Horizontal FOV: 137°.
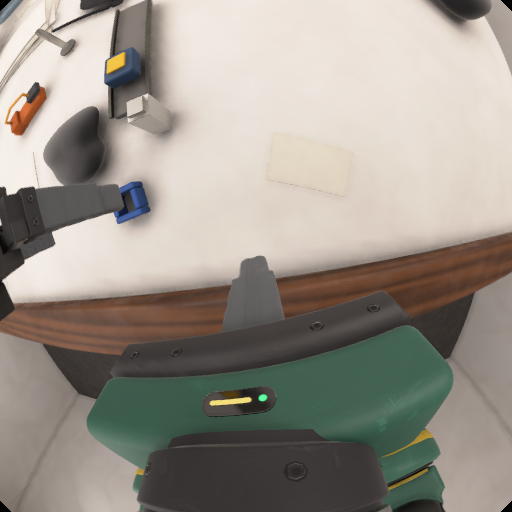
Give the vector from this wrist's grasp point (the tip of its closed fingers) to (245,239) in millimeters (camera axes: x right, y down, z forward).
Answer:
(-15, -36, 124)

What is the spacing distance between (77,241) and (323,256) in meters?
0.443

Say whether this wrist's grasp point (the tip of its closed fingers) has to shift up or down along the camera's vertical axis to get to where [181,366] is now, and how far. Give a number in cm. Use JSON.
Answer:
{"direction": "down", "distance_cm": 2.5}

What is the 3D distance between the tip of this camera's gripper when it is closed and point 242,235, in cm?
13.1

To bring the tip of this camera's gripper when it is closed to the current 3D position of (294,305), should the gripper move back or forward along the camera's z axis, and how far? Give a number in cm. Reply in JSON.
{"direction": "forward", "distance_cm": 11.0}

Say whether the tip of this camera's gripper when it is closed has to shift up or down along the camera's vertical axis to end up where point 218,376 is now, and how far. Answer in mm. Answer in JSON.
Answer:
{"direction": "down", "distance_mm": 23}

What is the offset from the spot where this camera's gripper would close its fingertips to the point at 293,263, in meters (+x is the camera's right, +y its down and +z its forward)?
(0.057, -0.001, 0.137)

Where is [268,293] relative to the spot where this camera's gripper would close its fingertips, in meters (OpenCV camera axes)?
(0.007, 0.009, -0.070)

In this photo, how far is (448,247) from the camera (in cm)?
30.5

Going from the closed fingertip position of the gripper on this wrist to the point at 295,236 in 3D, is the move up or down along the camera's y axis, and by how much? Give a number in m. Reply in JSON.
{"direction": "up", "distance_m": 0.041}

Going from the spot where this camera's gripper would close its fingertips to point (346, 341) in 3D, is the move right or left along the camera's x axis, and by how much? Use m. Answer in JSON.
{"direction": "right", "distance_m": 0.026}

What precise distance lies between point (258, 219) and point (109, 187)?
0.202m

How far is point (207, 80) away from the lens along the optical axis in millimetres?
230

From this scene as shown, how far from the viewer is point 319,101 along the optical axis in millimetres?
243

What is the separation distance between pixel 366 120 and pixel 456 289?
373mm

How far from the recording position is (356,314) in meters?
0.064

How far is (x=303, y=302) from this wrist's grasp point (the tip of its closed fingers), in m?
0.139

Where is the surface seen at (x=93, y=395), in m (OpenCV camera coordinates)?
(-1.968, 1.690, 1.657)

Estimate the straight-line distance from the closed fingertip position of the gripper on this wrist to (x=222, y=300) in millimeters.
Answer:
127

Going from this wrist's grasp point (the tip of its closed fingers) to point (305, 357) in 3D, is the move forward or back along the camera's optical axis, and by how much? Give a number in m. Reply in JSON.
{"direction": "back", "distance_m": 0.129}
